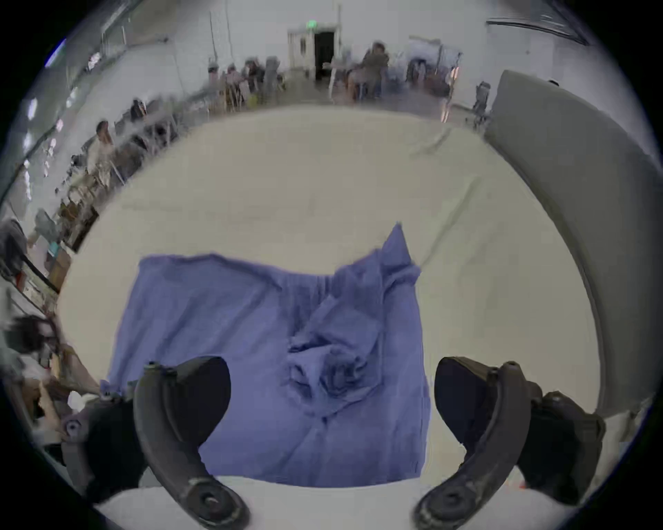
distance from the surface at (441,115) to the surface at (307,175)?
~207.1 inches.
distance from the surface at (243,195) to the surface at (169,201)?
~11.1 inches.
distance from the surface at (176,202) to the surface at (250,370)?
~20.1 inches.
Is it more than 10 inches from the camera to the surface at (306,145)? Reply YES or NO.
YES.
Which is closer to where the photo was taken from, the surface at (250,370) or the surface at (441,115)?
The surface at (250,370).
